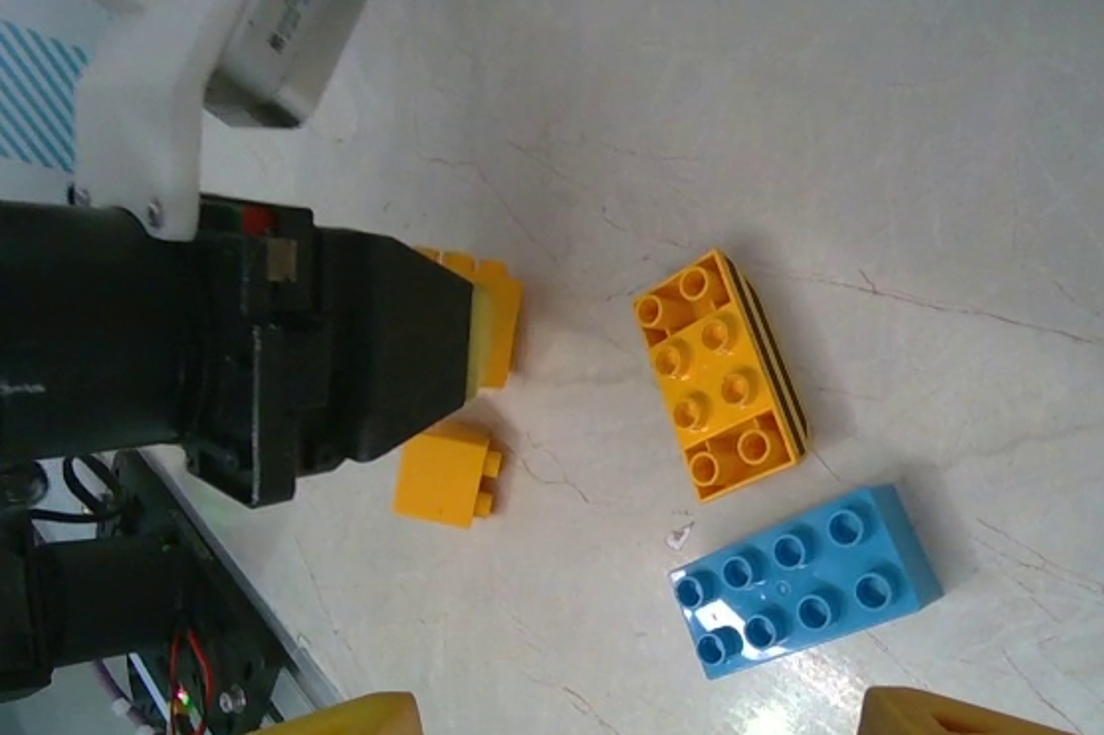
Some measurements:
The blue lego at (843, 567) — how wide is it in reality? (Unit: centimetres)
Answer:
3.1
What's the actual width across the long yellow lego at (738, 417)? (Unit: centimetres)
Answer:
3.3
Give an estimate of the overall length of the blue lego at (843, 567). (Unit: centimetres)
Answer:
6.6
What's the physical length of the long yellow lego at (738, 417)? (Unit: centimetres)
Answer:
6.0
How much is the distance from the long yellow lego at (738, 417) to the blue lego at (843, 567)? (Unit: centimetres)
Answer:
4.7
